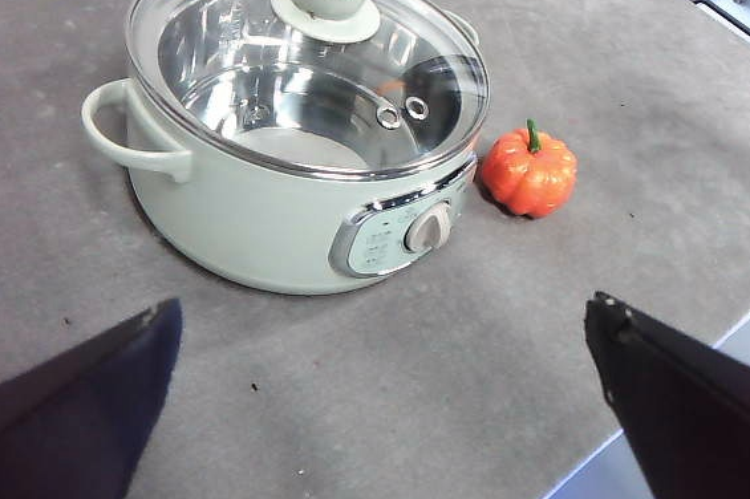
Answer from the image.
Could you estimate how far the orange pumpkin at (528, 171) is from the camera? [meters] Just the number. 0.516
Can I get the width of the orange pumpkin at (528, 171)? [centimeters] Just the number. 8.0
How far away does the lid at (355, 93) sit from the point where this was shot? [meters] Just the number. 0.509
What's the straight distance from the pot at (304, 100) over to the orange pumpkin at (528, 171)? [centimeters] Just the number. 20.1
